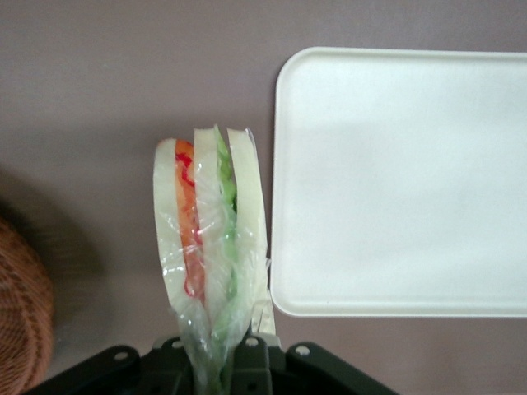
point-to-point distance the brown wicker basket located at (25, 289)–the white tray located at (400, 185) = 354 mm
